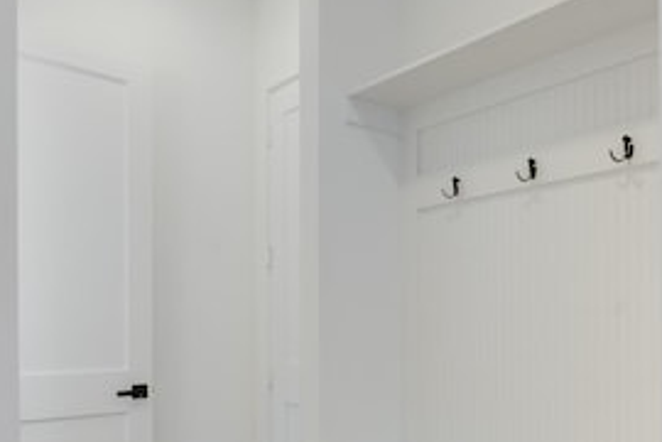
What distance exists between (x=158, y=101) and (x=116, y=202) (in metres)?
0.58

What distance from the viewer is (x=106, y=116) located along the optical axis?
3.47 metres

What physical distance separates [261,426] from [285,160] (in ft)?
4.56

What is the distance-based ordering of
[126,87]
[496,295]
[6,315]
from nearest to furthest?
[6,315]
[496,295]
[126,87]

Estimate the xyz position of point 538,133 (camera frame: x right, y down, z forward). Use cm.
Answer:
(71, -30, 230)

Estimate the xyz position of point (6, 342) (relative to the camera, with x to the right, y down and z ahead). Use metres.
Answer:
(-0.80, 0.33, 1.96)

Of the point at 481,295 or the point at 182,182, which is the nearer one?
the point at 481,295

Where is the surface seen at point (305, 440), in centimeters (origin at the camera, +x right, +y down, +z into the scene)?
(-9, 82, 257)

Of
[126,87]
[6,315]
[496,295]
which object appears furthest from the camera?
[126,87]

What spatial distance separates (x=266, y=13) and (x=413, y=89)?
5.16 ft

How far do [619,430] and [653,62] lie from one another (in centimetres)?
110

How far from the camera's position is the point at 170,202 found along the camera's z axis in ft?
12.1

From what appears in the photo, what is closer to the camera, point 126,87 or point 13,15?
point 13,15

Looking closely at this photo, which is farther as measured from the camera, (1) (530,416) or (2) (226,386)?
(2) (226,386)

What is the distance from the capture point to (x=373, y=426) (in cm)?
262

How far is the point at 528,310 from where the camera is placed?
2.24 metres

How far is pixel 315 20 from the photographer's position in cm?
276

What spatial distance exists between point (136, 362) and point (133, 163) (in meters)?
0.90

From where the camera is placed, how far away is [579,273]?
2087 mm

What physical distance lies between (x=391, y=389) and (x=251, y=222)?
1.50 metres

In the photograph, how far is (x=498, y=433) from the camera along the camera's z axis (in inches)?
89.9

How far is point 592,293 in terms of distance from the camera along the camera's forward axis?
80.0 inches

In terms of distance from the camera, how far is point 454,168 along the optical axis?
261cm
